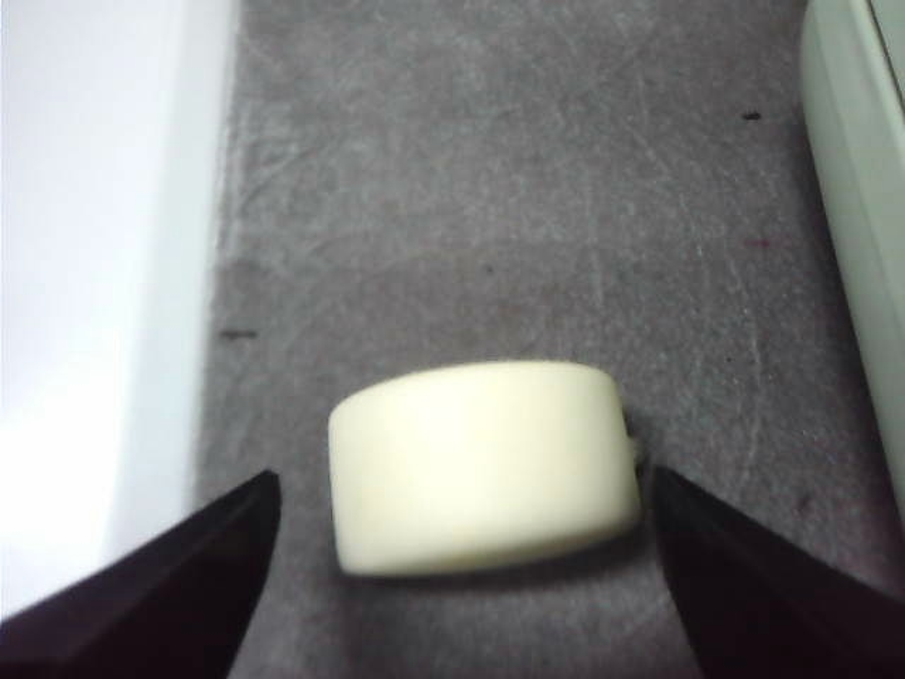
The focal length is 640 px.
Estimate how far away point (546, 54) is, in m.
0.18
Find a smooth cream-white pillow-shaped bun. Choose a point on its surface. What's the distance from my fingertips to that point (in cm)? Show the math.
Where the fingertips would meet: at (468, 490), depth ~ 12.3 cm
Smooth cream-white pillow-shaped bun: at (478, 466), depth ~ 10.7 cm
Forward = object depth - fingertip depth = 10.7 - 12.3 = -1.6 cm
Right of the fingertips ~ 0.2 cm
Down from the fingertips ~ -0.8 cm
Straight-line distance = sqrt(forward**2 + right**2 + down**2) = sqrt((-1.6)**2 + 0.2**2 + (-0.8)**2) = 1.8 cm
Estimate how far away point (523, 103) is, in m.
0.18
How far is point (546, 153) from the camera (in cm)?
17.4
